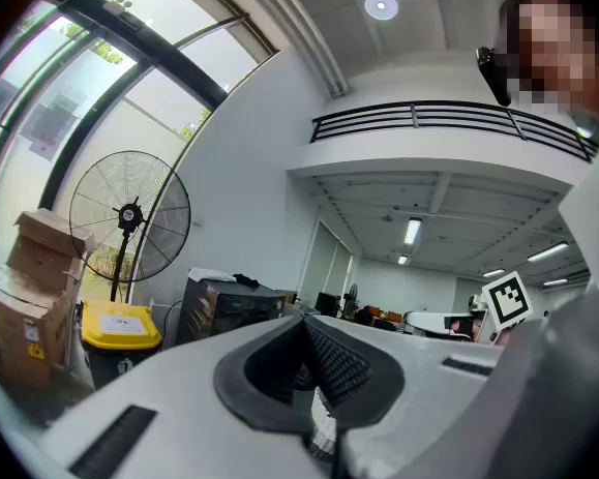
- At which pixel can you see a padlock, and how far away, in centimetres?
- I'd need a view that shows the padlock, and this one doesn't.
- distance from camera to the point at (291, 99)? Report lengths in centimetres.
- 190 cm
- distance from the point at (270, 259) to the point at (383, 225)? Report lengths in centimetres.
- 272 cm
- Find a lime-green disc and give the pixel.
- There isn't a lime-green disc in this view.
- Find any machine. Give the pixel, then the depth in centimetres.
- (228, 304), 75 cm
